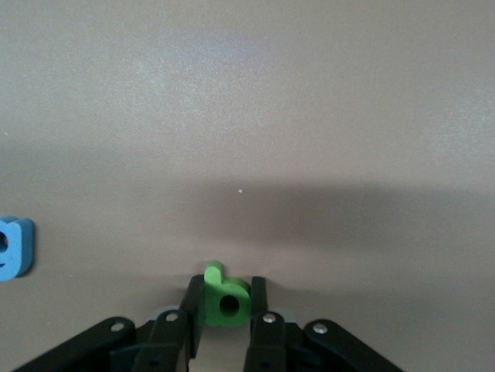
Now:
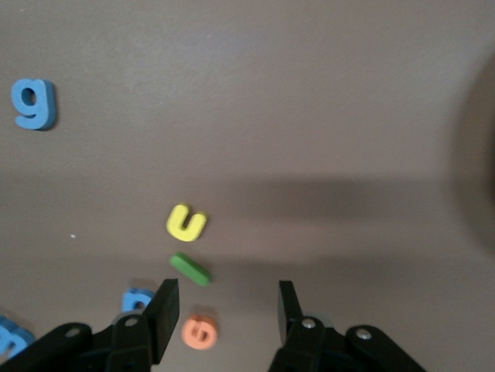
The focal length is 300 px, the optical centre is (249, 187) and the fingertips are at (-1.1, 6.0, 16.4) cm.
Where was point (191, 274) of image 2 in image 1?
out of view
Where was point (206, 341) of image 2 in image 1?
out of view
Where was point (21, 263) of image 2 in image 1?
out of view
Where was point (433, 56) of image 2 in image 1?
out of view
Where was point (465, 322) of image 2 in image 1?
out of view
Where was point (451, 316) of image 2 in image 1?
out of view
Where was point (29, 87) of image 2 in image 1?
[1, 230]
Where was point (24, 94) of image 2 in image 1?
out of view
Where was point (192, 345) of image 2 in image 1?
out of view
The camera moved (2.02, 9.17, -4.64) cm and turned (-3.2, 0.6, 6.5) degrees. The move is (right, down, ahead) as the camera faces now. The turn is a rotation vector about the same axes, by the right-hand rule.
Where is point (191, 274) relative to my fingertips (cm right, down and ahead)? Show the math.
Match in image 1: out of view, so can't triangulate
Depth by eye ≈ 22.2 cm
Right of the camera = (x - centre x) × depth / focal length = (191 - 249) × 22.2 / 300 = -4.3 cm
Down from the camera = (y - centre y) × depth / focal length = (274 - 187) × 22.2 / 300 = 6.4 cm
From the fingertips = (right, down, depth) - fingertips = (-4.3, 6.4, 22.2) - (-1.1, 6.0, 16.4) = (-3.2, 0.4, 5.8) cm
Between the fingers? no
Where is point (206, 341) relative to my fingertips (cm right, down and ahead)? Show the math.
Match in image 1: out of view, so can't triangulate
Depth by eye ≈ 23.2 cm
Right of the camera = (x - centre x) × depth / focal length = (206 - 249) × 23.2 / 300 = -3.3 cm
Down from the camera = (y - centre y) × depth / focal length = (341 - 187) × 23.2 / 300 = 11.9 cm
From the fingertips = (right, down, depth) - fingertips = (-3.3, 11.9, 23.2) - (-1.1, 6.0, 16.4) = (-2.2, 5.9, 6.8) cm
Between the fingers? no
